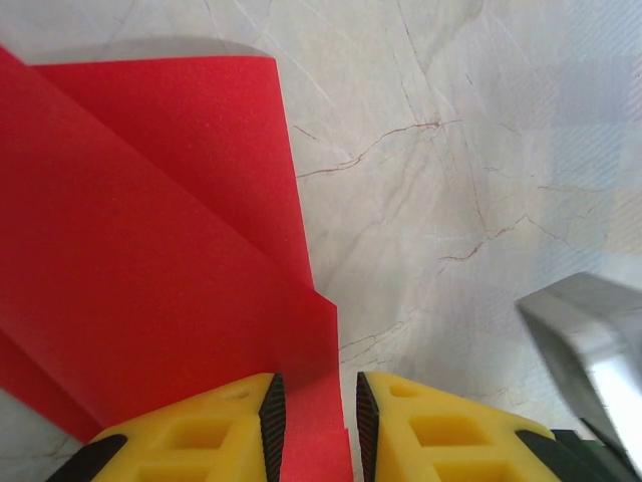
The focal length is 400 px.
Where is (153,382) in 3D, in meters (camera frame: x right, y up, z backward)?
(-0.030, -0.026, -0.073)

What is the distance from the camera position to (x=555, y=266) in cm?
21.3

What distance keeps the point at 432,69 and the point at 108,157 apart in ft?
0.310

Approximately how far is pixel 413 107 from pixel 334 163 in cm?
3.5

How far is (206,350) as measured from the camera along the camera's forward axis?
0.260ft

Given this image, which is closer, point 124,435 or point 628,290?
point 124,435

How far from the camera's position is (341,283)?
0.105 m

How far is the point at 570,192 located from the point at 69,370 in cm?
23.6

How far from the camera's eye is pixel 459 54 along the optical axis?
0.407 ft

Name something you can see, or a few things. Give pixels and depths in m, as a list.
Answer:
- tabletop (451, 201): 0.134 m
- red sheet (151, 252): 0.069 m

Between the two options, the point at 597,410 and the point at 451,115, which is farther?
the point at 451,115

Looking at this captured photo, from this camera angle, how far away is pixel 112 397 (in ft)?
0.226

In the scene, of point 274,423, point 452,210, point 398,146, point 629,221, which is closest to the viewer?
point 274,423

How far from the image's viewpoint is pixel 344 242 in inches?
4.05

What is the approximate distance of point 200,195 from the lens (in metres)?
0.073

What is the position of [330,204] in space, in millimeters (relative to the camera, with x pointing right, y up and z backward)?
(4, 9, -98)

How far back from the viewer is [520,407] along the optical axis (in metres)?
0.210

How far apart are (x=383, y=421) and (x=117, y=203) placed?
0.058 m
